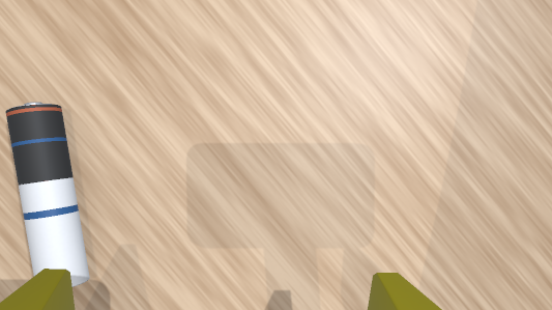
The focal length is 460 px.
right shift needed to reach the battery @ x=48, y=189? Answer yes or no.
No.
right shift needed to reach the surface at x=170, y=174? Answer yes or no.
No.
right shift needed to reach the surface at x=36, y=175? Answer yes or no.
No.
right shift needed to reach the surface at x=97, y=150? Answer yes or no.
No.
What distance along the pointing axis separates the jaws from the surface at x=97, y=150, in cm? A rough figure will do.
About 5 cm.
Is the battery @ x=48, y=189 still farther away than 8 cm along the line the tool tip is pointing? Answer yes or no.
No.
